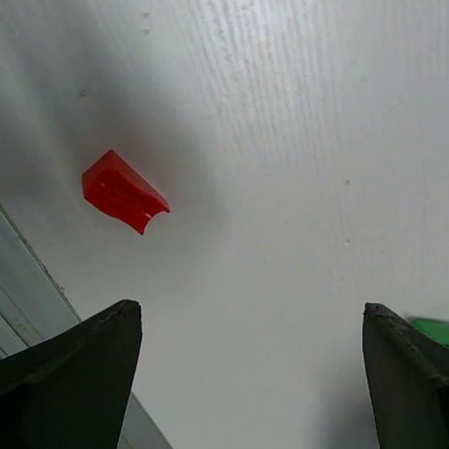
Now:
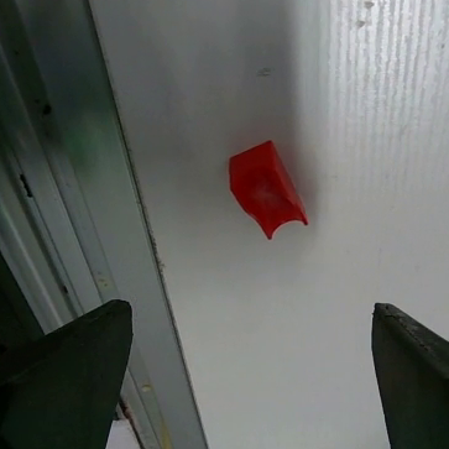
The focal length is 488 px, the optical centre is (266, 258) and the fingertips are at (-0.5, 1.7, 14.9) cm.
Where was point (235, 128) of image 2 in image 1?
[77, 147]
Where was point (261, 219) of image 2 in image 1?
[128, 219]
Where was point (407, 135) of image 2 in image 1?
[225, 111]
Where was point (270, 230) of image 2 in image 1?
[141, 227]
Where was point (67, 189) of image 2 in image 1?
out of view
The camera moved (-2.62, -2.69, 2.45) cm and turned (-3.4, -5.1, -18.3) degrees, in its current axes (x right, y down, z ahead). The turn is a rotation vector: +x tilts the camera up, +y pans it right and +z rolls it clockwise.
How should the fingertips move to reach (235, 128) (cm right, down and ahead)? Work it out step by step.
Match in image 1: (77, 147)
Lens distortion: small
Corrected for the turn = (77, 147) rotated by (3.4, 5.1, 18.3) degrees = (170, 73)
Disparity in x = 170 − 235 = -65 px
Pixels from centre = 170 − 266 = -96 px
Depth = (focal length × move right − pixels from centre × move ahead) ÷ disparity = (488 × (-2.62) − (-96) × 2.45) ÷ (-65) = (-1278.56 − (-235.2)) ÷ (-65) = -1043.36 ÷ (-65) = 16.1 cm
Right of the camera = (x − centre x) × depth ÷ focal length = (235 − 266) × 16.1 ÷ 488 = -1.0 cm
Down from the camera = (y − centre y) × depth ÷ focal length = (128 − 258) × 16.1 ÷ 488 = -4.3 cm
Offset = (right, down, depth) − fingertips = (-1.0, -4.3, 16.1) − (-0.5, 1.7, 14.9) = (-0.5, -6.0, 1.2) cm
Would closing now pinch that exact spot? no
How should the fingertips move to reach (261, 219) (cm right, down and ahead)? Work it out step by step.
Match in image 1: (128, 219)
Lens distortion: small
Corrected for the turn = (128, 219) rotated by (3.4, 5.1, 18.3) degrees = (196, 157)
Disparity in x = 196 − 261 = -65 px
Pixels from centre = 196 − 266 = -70 px
Depth = (focal length × move right − pixels from centre × move ahead) ÷ disparity = (488 × (-2.62) − (-70) × 2.45) ÷ (-65) = (-1278.56 − (-171.5)) ÷ (-65) = -1107.06 ÷ (-65) = 17.0 cm
Right of the camera = (x − centre x) × depth ÷ focal length = (261 − 266) × 17.0 ÷ 488 = -0.2 cm
Down from the camera = (y − centre y) × depth ÷ focal length = (219 − 258) × 17.0 ÷ 488 = -1.4 cm
Offset = (right, down, depth) − fingertips = (-0.2, -1.4, 17.0) − (-0.5, 1.7, 14.9) = (0.3, -3.1, 2.1) cm
Would closing now pinch that exact spot? no
